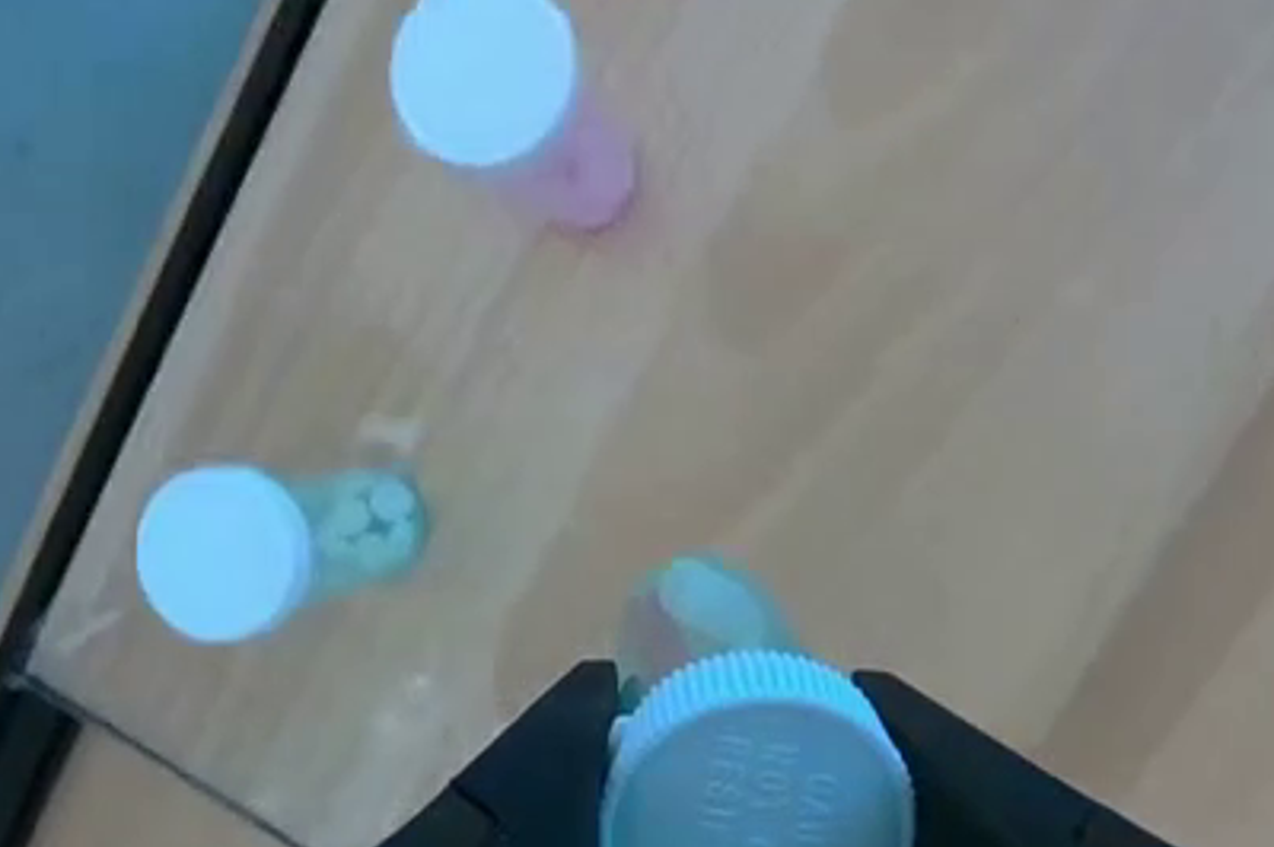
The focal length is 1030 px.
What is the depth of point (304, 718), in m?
0.221
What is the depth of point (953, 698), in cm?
19.9
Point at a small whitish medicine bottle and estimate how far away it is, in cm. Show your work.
Position in the image: (259, 546)
Opposite edges: (280, 479), (280, 625)
Size in the image = 625 - 479 = 146 px
Real size ≈ 2.2 cm
Distance from the camera = focal length * real size / size in the image = 1030 * 2.2 / 146 = 15.5 cm
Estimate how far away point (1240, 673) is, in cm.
23.2
